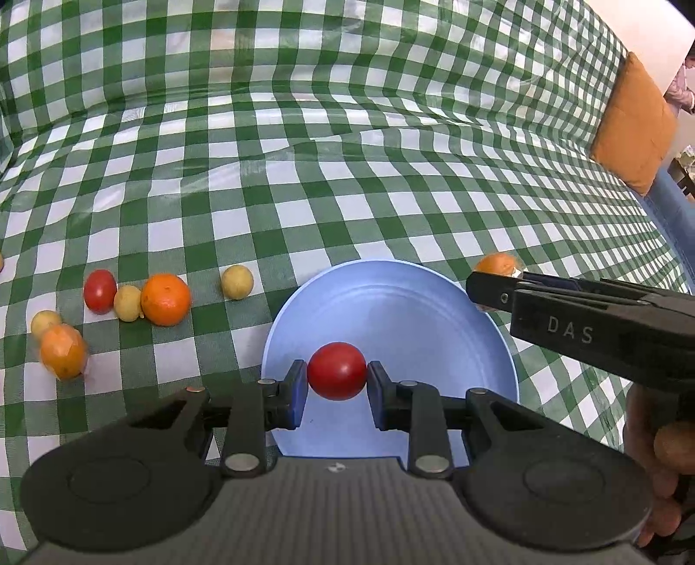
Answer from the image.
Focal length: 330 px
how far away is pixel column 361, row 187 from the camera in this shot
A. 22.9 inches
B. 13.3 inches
B.
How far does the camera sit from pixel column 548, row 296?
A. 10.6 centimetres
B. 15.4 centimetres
A.
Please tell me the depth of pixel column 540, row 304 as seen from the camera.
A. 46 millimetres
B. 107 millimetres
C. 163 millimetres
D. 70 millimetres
B.
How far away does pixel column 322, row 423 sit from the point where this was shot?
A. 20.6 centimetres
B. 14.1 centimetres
A.
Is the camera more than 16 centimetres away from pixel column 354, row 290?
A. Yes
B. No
A.
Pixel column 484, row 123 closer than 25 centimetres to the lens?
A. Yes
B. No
B.
